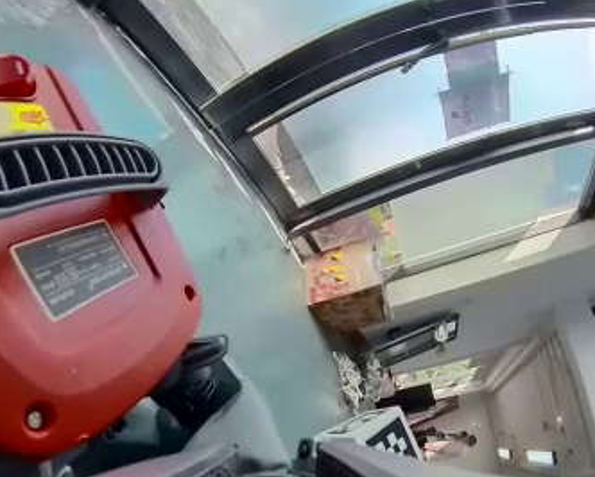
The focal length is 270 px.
Do you have the grey label in sight? (Y/N)
=> Y
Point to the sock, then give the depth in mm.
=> not in the image
